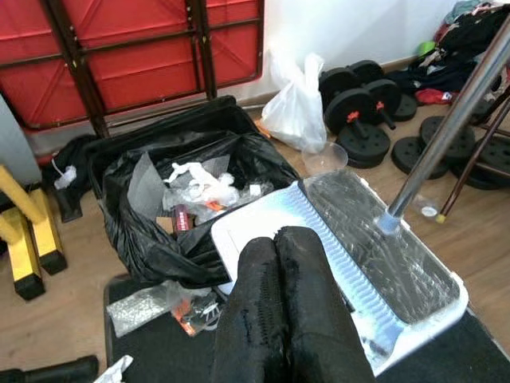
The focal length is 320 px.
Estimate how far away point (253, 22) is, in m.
1.125
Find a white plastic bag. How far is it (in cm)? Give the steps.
Pixel: (292, 115)
Endpoints: (294, 62), (294, 147)
Apparent size = 147 - 62 = 85 px
True size ≈ 31.8 cm
Distance = focal length * true size / apparent size = 320 * 31.8 / 85 = 119.7 cm
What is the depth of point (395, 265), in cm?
41.4
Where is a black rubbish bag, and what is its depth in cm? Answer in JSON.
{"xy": [215, 129], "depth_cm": 98.6}
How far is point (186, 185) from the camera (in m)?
0.908
